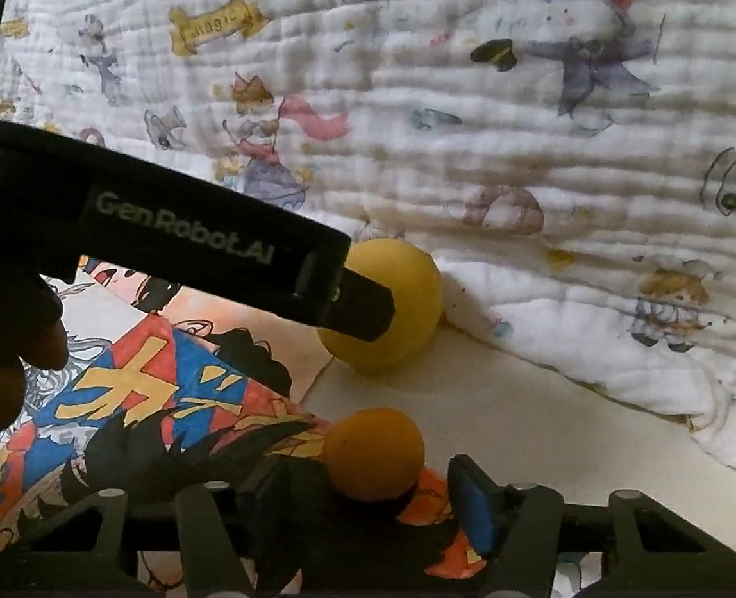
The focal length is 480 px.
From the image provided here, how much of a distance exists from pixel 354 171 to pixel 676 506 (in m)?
0.208

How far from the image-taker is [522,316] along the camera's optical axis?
8.85 inches

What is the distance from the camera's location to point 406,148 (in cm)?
20.9

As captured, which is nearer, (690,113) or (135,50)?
(690,113)

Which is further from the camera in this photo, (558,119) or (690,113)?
(558,119)

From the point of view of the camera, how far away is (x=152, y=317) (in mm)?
236

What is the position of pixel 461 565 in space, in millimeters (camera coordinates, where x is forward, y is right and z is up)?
(134, 30, -84)

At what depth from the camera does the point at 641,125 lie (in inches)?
5.96

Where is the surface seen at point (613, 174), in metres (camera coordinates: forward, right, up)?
(0.168, 0.096, 0.051)

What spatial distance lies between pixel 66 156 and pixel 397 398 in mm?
164

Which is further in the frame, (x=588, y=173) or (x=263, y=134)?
(x=263, y=134)

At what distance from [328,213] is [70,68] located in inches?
10.65

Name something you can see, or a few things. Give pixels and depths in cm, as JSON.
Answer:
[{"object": "orange fruit", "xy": [374, 454], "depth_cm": 13.9}]

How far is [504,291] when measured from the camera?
0.748 ft

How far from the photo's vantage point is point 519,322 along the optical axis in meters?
0.225

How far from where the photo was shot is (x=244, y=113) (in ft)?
0.788

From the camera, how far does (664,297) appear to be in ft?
0.617

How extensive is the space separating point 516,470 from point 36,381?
24.1cm
